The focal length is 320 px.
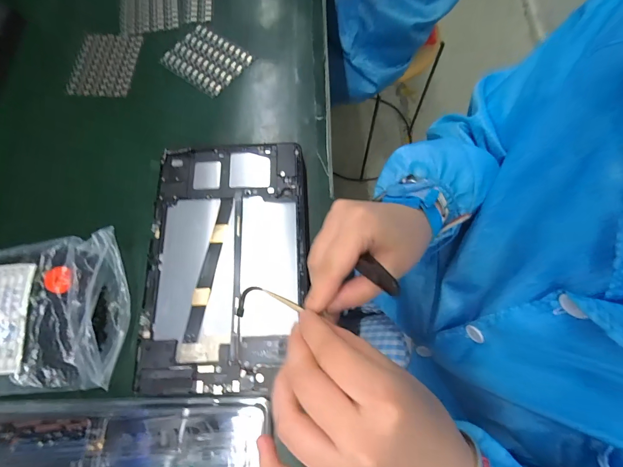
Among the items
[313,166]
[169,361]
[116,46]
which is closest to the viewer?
[169,361]

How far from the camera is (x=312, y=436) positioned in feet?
0.486

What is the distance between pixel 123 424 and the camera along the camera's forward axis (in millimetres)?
258

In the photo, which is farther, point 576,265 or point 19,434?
point 19,434

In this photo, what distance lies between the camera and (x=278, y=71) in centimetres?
40.6

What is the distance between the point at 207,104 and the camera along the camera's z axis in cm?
39.1

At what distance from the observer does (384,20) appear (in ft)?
1.936

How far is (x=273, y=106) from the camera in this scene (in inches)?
15.48

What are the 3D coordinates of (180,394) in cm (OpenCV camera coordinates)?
(-11.1, 13.6, 26.8)

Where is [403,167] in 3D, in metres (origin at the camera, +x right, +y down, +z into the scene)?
(0.088, -0.064, 0.305)

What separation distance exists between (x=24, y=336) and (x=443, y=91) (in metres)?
1.625

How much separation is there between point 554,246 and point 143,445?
1.150 ft

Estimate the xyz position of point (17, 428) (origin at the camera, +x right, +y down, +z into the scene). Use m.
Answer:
(-0.241, 0.159, 0.259)

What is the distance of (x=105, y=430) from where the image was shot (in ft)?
0.839

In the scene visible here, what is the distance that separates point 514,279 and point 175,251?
307 mm

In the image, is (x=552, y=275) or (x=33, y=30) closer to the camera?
(x=552, y=275)

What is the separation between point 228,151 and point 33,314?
24.0 centimetres

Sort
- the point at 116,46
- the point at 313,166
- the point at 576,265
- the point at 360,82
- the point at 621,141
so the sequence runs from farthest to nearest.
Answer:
the point at 360,82
the point at 116,46
the point at 313,166
the point at 576,265
the point at 621,141

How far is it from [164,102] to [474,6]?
4.622 feet

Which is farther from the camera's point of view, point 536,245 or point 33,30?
point 33,30

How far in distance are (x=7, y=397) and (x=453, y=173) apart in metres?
0.445

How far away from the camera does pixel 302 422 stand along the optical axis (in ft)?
0.497

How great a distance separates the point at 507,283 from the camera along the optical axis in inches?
10.71
